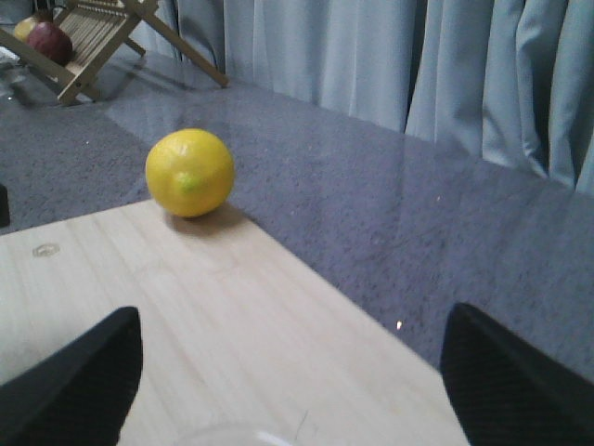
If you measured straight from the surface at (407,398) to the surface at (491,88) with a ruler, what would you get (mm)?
408 mm
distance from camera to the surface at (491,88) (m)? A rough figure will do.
0.51 m
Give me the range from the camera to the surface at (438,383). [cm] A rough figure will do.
22 cm
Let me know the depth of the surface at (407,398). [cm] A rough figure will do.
21 cm
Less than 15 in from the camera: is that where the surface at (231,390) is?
Yes
